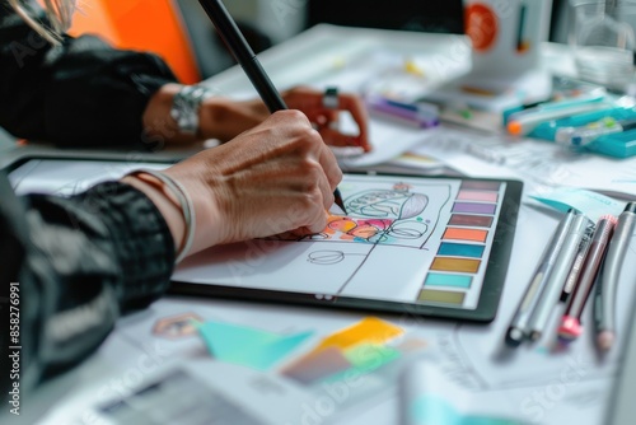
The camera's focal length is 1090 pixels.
| the thin bracelet at 182,205 / the silver pen at 538,283 distance | 20.9 centimetres |
| camera depth of the pen with pink clip at 587,280 | 60.6 centimetres |
| point 433,341 depth estimate | 57.4 centimetres |
| the digital drawing tablet at 355,247 z distance from camera | 66.6 centimetres |
| the thin bracelet at 182,205 distance to camera | 64.0 centimetres |
| the silver pen at 538,283 depth value | 60.6 centimetres |
| point 99,340 camera distance | 57.8 centimetres |
| lens-to-point 471,328 distance | 58.3 centimetres |
